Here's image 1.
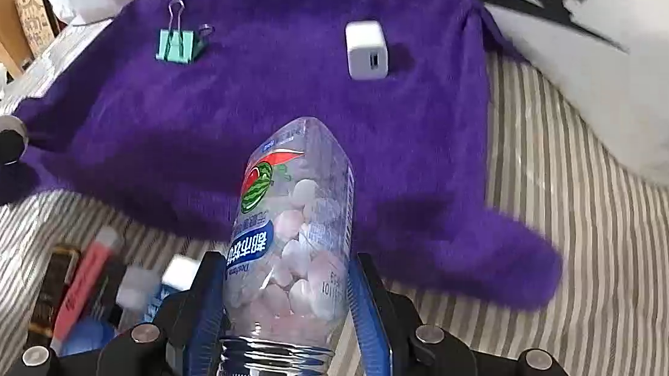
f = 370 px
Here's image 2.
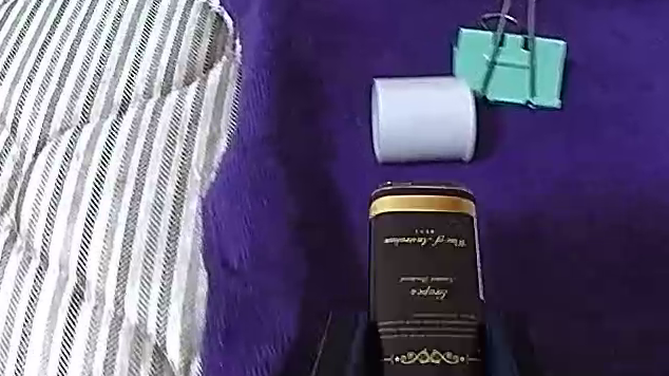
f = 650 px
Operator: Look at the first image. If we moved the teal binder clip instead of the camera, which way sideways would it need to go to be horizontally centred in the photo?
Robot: Right
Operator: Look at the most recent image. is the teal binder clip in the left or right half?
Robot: Right
